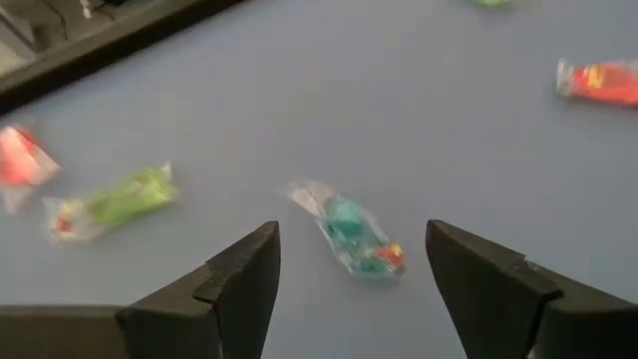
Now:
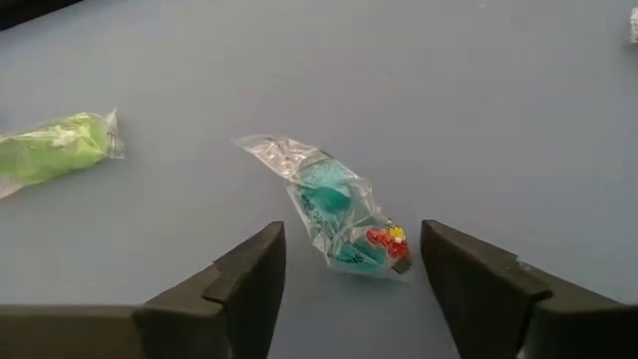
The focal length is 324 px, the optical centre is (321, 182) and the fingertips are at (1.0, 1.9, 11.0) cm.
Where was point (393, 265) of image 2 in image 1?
[395, 270]
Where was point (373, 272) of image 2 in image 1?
[380, 275]
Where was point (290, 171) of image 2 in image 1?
[319, 209]
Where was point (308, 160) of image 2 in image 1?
[329, 199]
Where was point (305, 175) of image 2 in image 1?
[329, 211]
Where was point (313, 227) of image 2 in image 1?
[337, 247]
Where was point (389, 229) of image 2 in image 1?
[390, 246]
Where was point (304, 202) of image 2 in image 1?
[330, 231]
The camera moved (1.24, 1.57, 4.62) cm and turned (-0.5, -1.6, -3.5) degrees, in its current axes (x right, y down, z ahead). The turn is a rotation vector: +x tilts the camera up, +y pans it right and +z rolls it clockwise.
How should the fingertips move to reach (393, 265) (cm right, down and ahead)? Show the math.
Match in image 1: (395, 270)
Lens distortion: small
Corrected for the turn = (395, 270) rotated by (0.5, 1.6, 3.5) degrees = (399, 272)
Disparity in y = 272 - 265 = 7 px, too small to triangulate
Depth ≈ 9.5 cm
Right of the camera = (x - centre x) * depth / focal length = (393 - 321) * 9.5 / 324 = 2.1 cm
Down from the camera = (y - centre y) * depth / focal length = (265 - 182) * 9.5 / 324 = 2.4 cm
Offset = (right, down, depth) - fingertips = (2.1, 2.4, 9.5) - (1.0, 1.9, 11.0) = (1.1, 0.5, -1.5) cm
Is that point where the fingertips would close? yes
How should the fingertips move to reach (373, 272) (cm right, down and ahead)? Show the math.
Match in image 1: (380, 275)
Lens distortion: small, but the parallax is too slight for a reliable depth
Depth ≈ 10.3 cm
Right of the camera = (x - centre x) * depth / focal length = (373 - 321) * 10.3 / 324 = 1.7 cm
Down from the camera = (y - centre y) * depth / focal length = (272 - 182) * 10.3 / 324 = 2.9 cm
Offset = (right, down, depth) - fingertips = (1.7, 2.9, 10.3) - (1.0, 1.9, 11.0) = (0.7, 1.0, -0.7) cm
Is that point where the fingertips would close? yes
